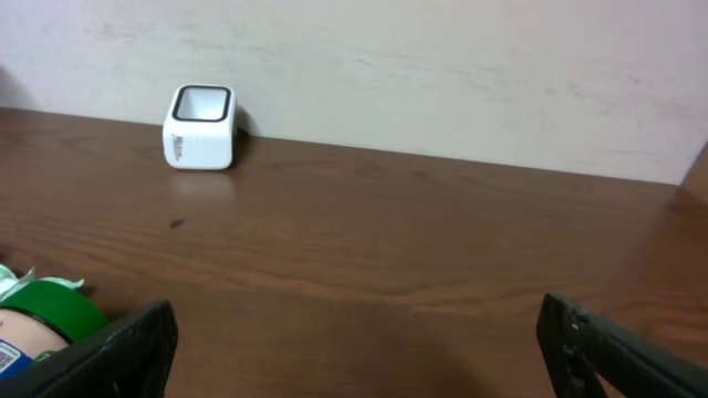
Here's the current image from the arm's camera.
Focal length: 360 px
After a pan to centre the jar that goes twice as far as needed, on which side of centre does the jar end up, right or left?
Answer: Right
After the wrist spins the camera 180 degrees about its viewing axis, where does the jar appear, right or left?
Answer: Right
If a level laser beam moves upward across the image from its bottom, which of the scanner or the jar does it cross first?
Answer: The jar
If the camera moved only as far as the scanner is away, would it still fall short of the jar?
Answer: No
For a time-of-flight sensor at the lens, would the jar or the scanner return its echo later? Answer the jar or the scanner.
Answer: The scanner
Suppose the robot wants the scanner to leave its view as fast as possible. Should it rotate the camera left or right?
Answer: Right
